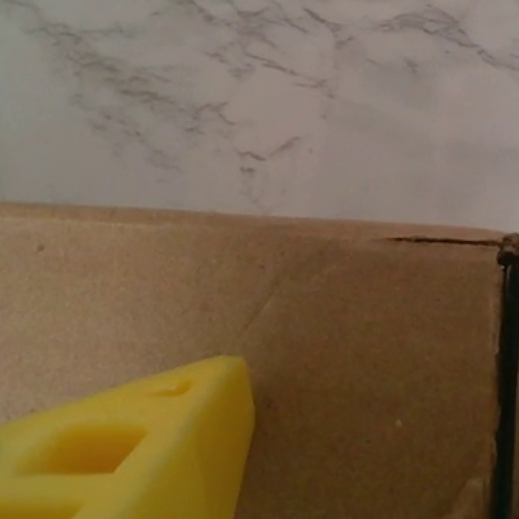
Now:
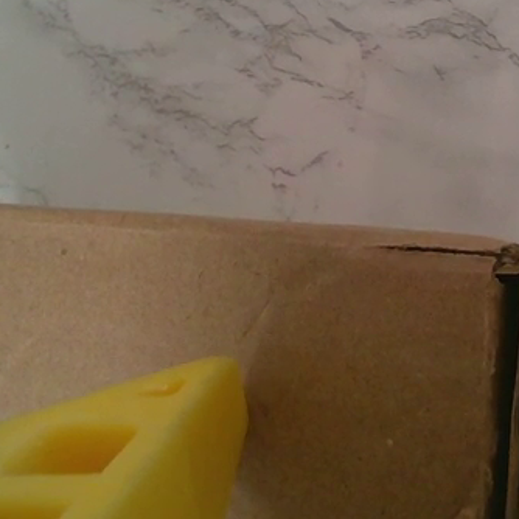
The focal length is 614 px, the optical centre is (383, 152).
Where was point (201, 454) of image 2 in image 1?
on the gripper
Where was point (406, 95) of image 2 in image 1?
[378, 85]
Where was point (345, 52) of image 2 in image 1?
[319, 41]
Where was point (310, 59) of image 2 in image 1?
[283, 47]
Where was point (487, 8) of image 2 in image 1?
[458, 6]
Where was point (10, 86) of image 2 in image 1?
out of view
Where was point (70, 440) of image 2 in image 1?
on the gripper
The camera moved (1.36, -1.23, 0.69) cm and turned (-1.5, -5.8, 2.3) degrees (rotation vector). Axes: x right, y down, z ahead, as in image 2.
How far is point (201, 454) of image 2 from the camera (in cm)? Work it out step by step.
Match in image 1: it moves with the camera, so can't triangulate
Depth ≈ 7.5 cm
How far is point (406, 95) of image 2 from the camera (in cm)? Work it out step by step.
Match in image 1: (378, 85)
Lens distortion: small
Without the rotation = (378, 85) rotated by (1.5, 5.8, -2.3) degrees = (437, 67)
Parallax in x = 437 − 406 = 31 px
Pixels from centre = 437 − 383 = 54 px
Depth = (focal length × move right − pixels from centre × move ahead) / parallax = (614 × 1.36 − 54 × 0.69) / 31 = (835.04 − 37.26) / 31 = 797.78 / 31 = 25.7 cm
